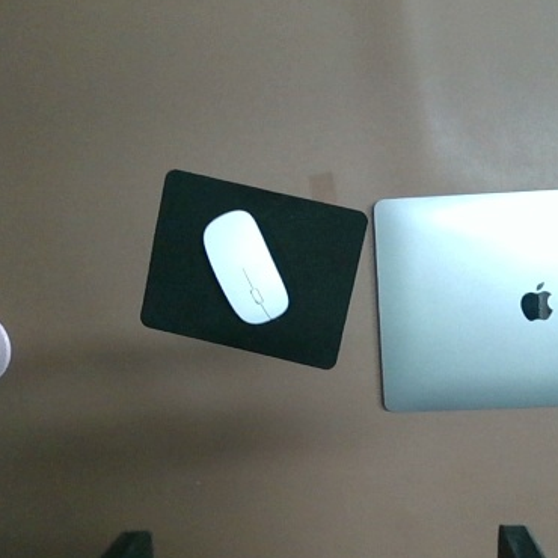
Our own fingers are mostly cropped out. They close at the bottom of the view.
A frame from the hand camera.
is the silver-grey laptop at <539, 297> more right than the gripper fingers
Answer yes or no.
Yes

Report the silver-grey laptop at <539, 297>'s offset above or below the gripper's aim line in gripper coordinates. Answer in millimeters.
48 up

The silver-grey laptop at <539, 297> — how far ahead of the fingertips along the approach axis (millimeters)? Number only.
409

